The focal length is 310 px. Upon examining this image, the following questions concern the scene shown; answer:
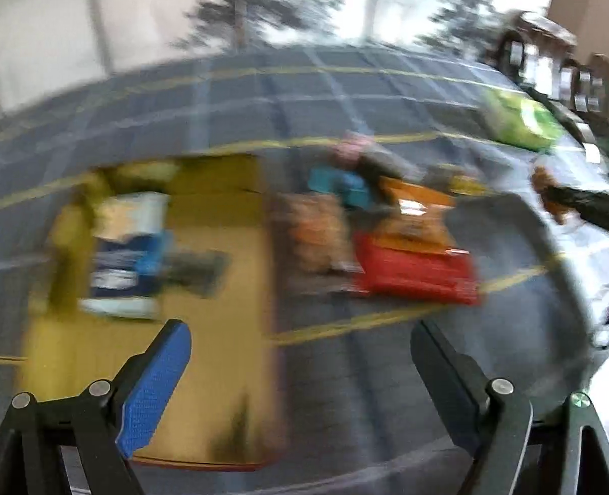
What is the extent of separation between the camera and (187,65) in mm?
475

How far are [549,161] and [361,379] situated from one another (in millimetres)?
491

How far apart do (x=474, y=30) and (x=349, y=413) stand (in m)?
1.53

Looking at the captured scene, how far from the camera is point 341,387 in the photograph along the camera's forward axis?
200 mm

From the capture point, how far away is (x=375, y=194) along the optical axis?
30.6 centimetres

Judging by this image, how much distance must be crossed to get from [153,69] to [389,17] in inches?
37.80

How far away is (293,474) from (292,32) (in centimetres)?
116.5

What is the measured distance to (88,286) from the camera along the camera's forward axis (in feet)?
0.67

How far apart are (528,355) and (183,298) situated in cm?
30.2

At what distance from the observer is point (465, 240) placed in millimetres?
282

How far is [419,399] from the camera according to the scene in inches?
7.64

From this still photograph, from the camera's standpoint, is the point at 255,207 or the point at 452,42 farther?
the point at 452,42

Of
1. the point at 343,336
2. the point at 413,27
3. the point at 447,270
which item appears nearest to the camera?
the point at 343,336

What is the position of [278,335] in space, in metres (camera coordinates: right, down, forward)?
(-0.019, 0.064, 0.220)

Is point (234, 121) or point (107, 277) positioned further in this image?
point (234, 121)

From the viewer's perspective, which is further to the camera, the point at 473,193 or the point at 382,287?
the point at 473,193

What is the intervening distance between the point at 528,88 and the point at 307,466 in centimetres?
145.6

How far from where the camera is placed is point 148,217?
0.818ft

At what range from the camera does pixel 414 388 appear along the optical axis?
0.20 metres

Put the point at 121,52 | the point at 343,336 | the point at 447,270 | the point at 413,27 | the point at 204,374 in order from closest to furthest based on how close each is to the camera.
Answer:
the point at 204,374, the point at 343,336, the point at 447,270, the point at 121,52, the point at 413,27

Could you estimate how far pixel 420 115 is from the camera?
415mm

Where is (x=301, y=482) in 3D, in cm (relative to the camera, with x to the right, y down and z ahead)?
(-0.2, 15.3, 16.0)

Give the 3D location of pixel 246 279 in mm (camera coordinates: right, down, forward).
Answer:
(-46, 26, 244)
